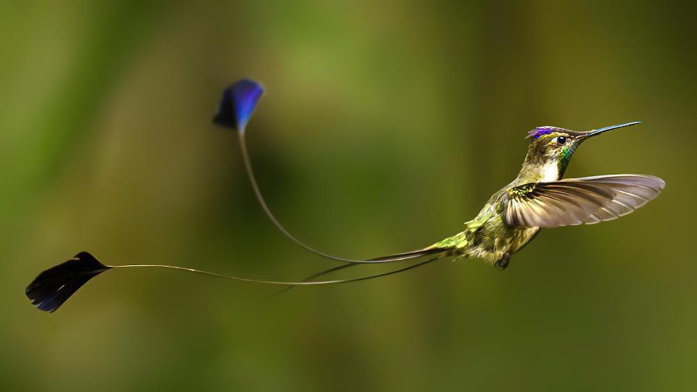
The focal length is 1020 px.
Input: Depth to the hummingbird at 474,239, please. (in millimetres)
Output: The hummingbird at 474,239 sits about 325 mm away.
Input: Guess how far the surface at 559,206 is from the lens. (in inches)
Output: 11.2 in.
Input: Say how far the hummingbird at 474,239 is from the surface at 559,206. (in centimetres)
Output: My estimate is 4.5 cm.
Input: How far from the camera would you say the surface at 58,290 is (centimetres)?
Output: Roughly 30.0 cm from the viewpoint.
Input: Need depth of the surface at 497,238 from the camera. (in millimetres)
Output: Depth: 318 mm.
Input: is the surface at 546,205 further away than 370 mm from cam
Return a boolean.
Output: False
